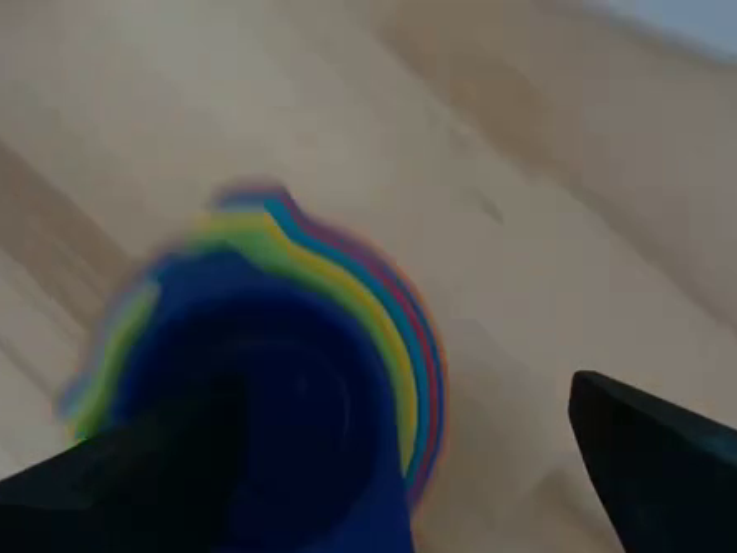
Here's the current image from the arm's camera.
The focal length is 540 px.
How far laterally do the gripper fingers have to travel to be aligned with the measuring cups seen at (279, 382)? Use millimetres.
left 29
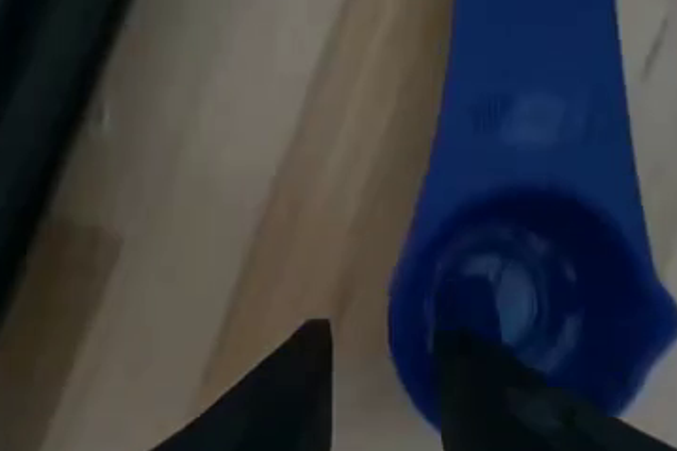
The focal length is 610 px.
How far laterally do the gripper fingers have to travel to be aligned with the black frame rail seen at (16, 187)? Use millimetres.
left 70
